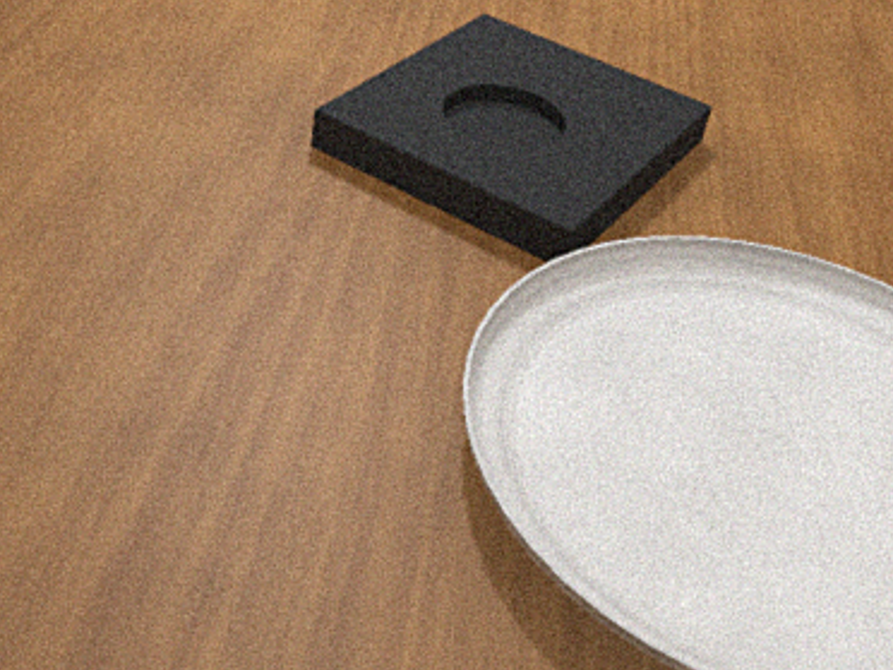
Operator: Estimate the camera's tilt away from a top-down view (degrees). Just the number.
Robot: 51
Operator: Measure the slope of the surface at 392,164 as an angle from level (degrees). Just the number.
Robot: 90
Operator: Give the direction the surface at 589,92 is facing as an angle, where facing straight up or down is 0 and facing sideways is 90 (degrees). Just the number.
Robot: 0
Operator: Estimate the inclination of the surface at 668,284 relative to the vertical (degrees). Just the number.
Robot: 74
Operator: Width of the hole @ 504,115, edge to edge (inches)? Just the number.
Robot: 1.7
